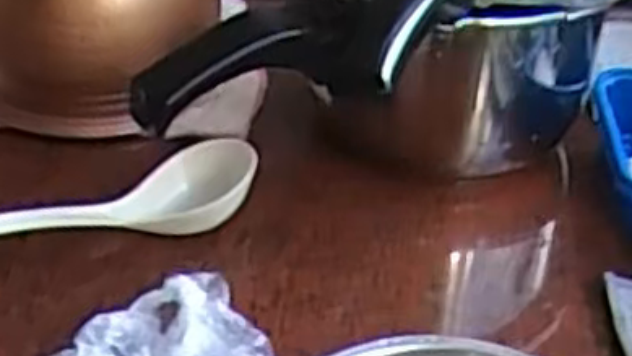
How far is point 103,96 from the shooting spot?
0.740m

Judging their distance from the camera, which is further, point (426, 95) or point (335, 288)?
point (426, 95)

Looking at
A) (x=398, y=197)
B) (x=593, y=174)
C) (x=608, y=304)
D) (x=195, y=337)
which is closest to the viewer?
(x=195, y=337)

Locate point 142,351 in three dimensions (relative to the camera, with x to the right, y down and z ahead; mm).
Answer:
(-88, 88, 556)

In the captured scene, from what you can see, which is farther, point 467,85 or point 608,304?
point 467,85

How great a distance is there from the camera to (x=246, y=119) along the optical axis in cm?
82.7

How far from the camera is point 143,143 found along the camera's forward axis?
0.766m

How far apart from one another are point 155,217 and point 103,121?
113mm

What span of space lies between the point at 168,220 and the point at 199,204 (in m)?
0.021

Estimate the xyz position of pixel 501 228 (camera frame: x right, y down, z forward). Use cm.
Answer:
(13.1, 3.6, 77.2)

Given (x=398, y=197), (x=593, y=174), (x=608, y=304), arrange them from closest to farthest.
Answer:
(x=608, y=304)
(x=398, y=197)
(x=593, y=174)

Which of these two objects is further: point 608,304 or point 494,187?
point 494,187

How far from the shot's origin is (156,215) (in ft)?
2.209

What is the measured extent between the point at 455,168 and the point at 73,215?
245mm

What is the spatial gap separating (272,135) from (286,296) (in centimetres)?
18.2

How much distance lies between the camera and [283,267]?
0.670 meters

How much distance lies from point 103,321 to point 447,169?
0.268 metres

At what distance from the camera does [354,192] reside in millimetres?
748

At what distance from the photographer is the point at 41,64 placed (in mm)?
764

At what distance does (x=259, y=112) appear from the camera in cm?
82.0

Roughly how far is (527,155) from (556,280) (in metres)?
0.096

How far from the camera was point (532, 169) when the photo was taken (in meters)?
0.746

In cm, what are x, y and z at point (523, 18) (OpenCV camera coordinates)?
(12.3, -9.4, 64.6)
